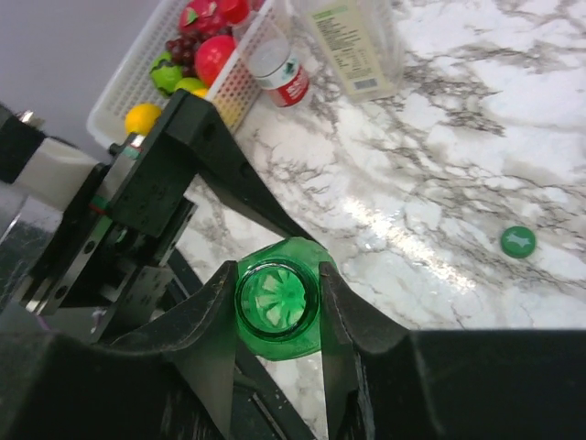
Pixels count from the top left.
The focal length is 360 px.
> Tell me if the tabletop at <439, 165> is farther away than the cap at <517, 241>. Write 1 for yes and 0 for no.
1
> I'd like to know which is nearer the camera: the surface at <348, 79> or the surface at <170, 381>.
the surface at <170, 381>
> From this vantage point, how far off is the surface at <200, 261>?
about 53 cm
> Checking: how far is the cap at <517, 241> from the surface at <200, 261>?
about 40 cm
